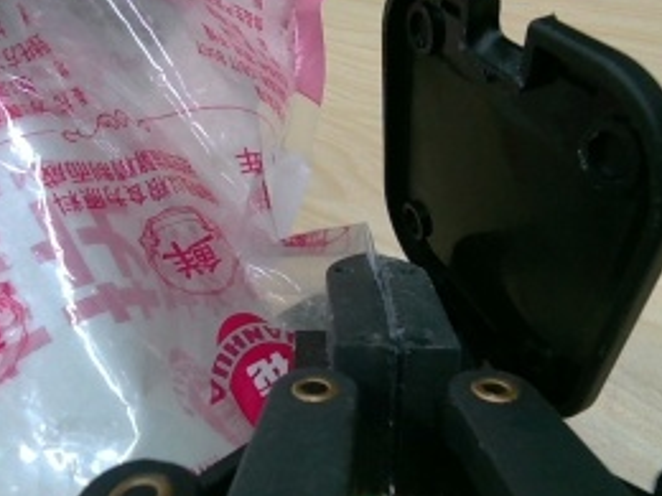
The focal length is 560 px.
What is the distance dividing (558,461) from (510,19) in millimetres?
363

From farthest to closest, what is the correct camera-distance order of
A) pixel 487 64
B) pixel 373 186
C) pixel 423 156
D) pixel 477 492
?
pixel 373 186 → pixel 423 156 → pixel 487 64 → pixel 477 492

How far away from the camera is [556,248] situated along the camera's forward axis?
93 millimetres

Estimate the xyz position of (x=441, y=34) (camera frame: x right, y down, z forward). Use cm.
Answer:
(2.0, -3.9, 10.4)

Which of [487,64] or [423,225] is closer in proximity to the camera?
[487,64]

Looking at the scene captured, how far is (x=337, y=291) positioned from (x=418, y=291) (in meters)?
0.01

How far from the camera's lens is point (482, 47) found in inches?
3.61

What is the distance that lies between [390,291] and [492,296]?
2.0 cm

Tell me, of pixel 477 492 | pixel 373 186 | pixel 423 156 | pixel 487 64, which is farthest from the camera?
pixel 373 186

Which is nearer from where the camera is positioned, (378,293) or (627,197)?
(627,197)

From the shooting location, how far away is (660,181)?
68 mm

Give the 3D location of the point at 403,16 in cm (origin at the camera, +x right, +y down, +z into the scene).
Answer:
(1.5, -4.7, 11.3)

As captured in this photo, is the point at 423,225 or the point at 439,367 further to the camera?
the point at 423,225

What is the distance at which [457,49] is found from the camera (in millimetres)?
100

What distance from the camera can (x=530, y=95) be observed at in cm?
8.6

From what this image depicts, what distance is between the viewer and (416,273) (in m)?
0.10

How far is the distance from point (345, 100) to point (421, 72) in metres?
0.25

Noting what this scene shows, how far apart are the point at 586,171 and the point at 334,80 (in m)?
0.32

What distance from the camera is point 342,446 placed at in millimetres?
61

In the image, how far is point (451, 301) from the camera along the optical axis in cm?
12.1

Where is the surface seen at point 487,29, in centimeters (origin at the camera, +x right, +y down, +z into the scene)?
(2.6, -3.6, 9.2)

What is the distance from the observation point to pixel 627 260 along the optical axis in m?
0.08
